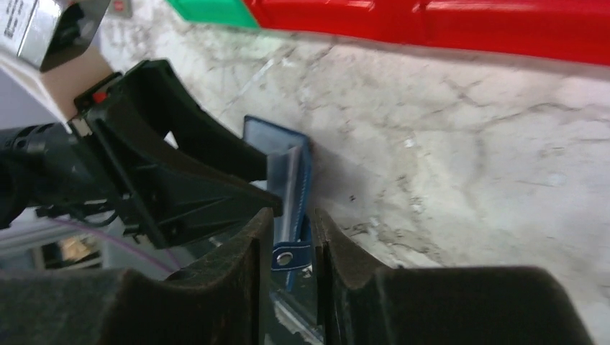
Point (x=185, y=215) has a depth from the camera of 8.1 inches.
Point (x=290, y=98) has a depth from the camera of 11.0 inches.
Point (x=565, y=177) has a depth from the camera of 6.3 inches.
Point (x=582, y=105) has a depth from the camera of 6.0 inches.
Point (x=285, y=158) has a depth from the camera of 10.5 inches.
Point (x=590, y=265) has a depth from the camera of 6.3 inches.
